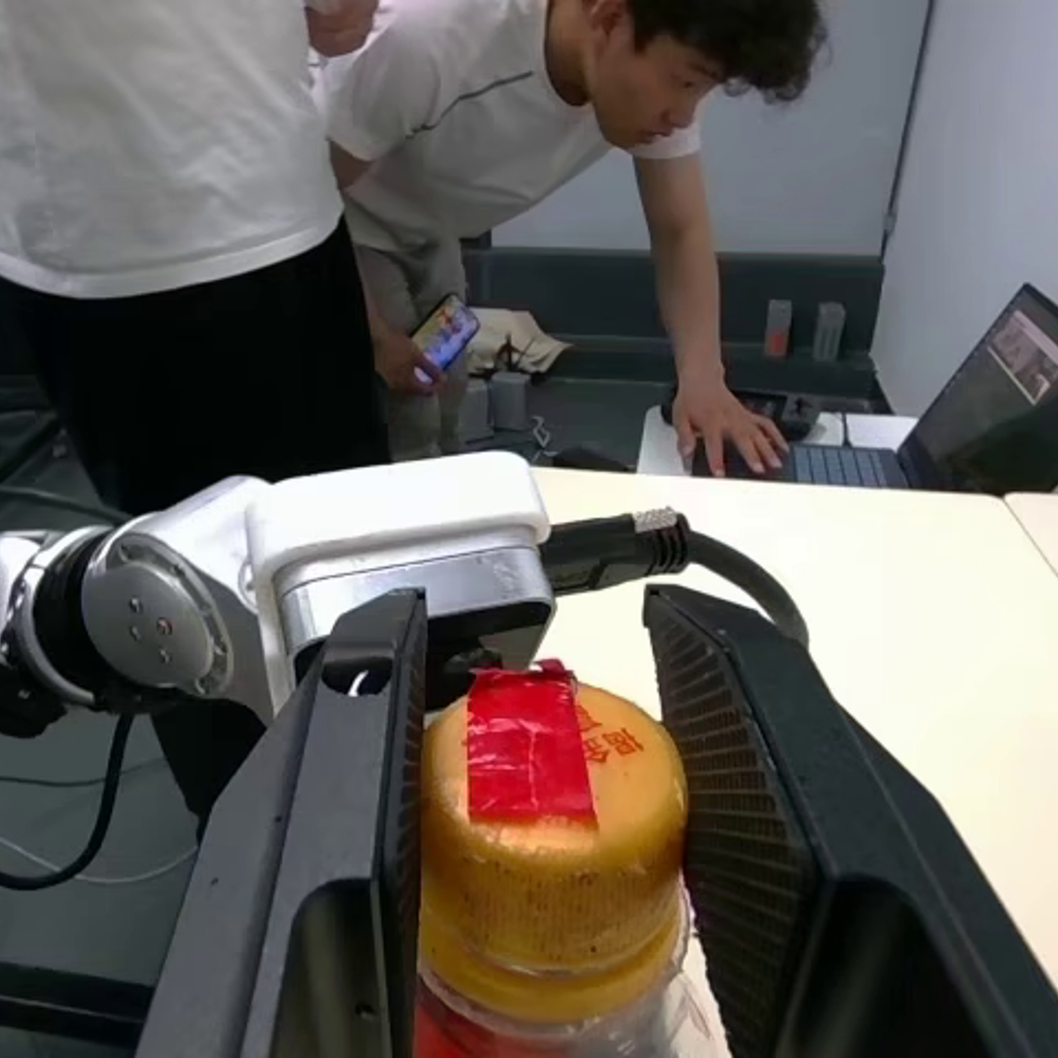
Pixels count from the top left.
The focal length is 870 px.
[request] To get to the red strip at pixel (525, 728), does the yellow cap at pixel (549, 915) need to travel up or down in the frame?
[reply] up
[request] Is the red strip at pixel (525, 728) too wide relative to a 3 cm gripper opening? Reply YES or NO.
[reply] NO
